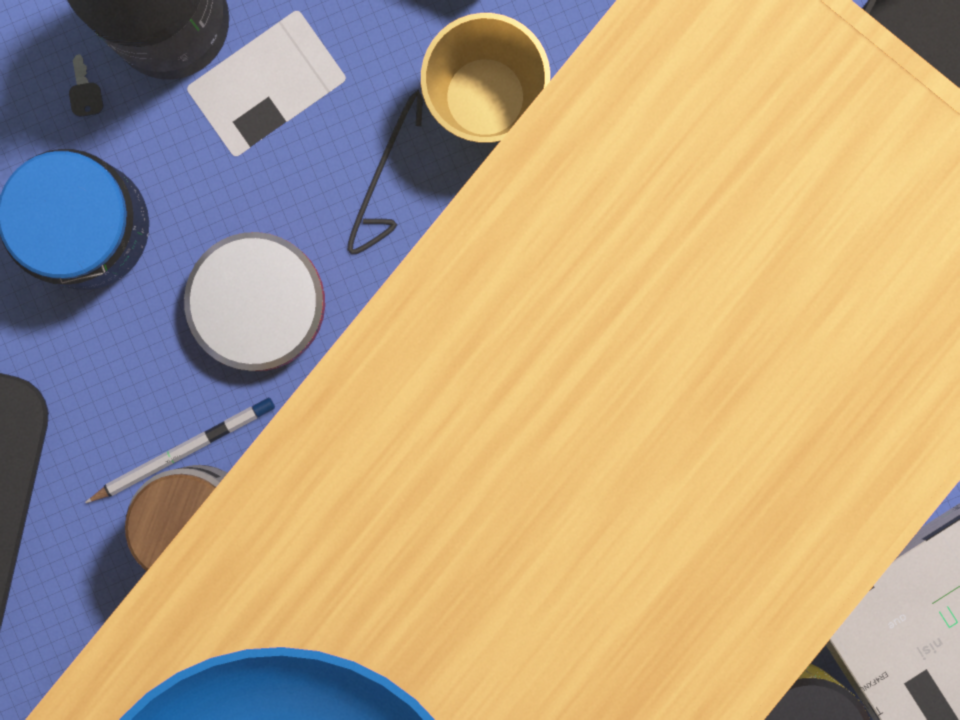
* **camera range to the cup near <483, 75>:** 5.2 feet
* **distance the card near <266, 83> to the cup near <483, 75>:** 0.4 feet
* **closest to lens, the spot at <153, 502> or the spot at <114, 689>:** The spot at <114, 689>
* **depth reading for the jar near <73, 220>:** 4.9 feet
* **nearer item, the card near <266, 83> vs the spot at <717, 441>:** The spot at <717, 441>
